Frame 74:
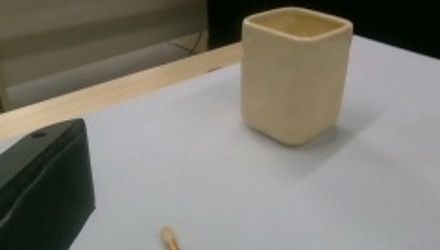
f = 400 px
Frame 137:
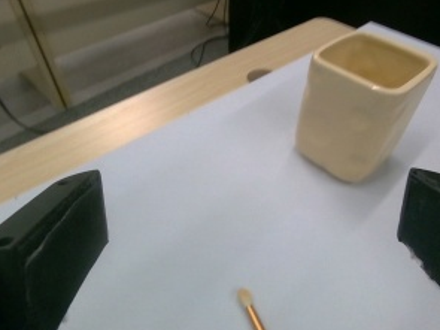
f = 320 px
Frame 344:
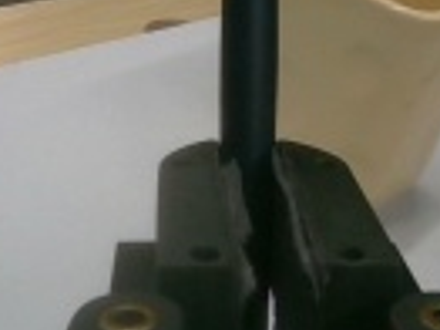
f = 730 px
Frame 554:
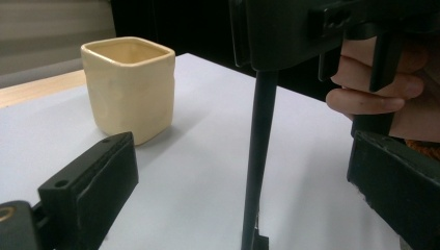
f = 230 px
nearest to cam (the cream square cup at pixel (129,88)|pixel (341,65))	Pixel (341,65).
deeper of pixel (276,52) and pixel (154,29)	Pixel (154,29).
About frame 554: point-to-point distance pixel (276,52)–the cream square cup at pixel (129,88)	7.9 inches.
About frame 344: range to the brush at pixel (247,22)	3.4 inches.
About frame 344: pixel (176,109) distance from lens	15.8 inches.
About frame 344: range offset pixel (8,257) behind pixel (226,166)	7.7 inches.
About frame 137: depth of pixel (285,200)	11.9 inches.
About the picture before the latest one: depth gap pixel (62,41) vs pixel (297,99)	6.0 inches.
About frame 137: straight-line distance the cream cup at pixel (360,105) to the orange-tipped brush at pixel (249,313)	6.9 inches.
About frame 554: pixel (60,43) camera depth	52.4 inches.
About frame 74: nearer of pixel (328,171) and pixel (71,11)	Pixel (328,171).
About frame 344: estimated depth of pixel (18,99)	14.8 inches.
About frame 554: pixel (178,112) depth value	14.4 inches.
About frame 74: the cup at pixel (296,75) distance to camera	13.3 inches.
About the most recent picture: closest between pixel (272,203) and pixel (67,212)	Pixel (67,212).
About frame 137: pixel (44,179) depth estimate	13.6 inches.
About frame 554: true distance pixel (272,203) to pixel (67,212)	8.9 inches.
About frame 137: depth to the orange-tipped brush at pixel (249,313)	9.0 inches.
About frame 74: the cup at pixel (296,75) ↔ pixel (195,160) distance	4.6 inches.
